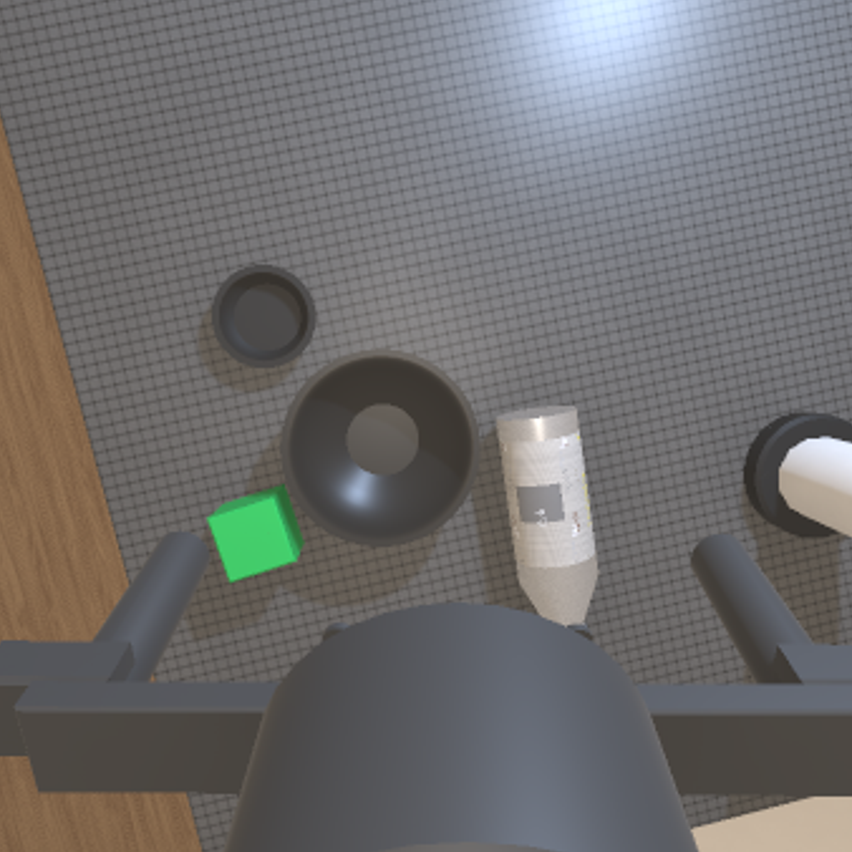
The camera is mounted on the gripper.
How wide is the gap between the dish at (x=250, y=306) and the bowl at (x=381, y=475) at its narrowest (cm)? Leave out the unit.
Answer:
2.3
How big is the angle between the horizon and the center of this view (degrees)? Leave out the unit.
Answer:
83
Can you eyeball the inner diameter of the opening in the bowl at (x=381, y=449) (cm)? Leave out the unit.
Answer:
12.1
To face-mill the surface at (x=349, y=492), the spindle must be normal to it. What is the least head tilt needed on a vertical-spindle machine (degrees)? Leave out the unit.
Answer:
35
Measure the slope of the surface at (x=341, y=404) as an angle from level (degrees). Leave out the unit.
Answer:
32
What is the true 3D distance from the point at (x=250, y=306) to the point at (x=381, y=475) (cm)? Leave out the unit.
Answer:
14.9
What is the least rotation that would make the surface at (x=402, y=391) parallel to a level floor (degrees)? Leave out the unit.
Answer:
31
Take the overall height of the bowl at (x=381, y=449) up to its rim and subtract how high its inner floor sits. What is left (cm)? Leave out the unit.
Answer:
4.1
